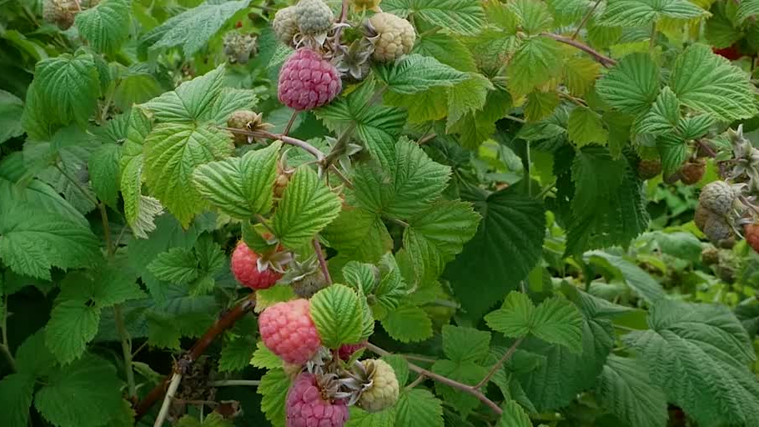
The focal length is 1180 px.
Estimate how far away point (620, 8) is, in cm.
53.7
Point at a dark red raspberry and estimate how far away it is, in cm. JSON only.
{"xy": [308, 81], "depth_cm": 40.1}
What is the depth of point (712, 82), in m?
0.516
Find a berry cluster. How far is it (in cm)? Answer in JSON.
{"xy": [331, 34], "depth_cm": 41.4}
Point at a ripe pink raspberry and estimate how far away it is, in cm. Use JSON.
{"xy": [289, 331], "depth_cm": 38.1}
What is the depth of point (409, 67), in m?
0.421
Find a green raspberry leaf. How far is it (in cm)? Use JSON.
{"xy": [45, 243], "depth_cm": 60.2}
